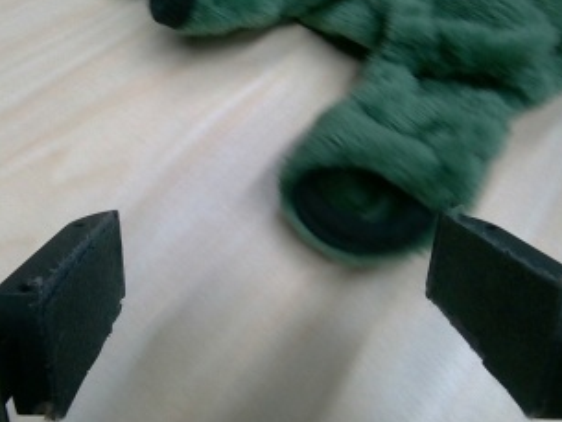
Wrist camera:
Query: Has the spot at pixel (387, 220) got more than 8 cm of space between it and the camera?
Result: Yep.
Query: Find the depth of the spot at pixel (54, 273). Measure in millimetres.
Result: 62 mm.
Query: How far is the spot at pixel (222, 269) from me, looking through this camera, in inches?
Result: 5.2 in.
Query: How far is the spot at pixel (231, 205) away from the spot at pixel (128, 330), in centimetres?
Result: 5.4 cm.
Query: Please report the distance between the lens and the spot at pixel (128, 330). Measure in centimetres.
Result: 11.8 cm.
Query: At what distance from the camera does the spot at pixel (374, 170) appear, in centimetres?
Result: 12.8 cm.
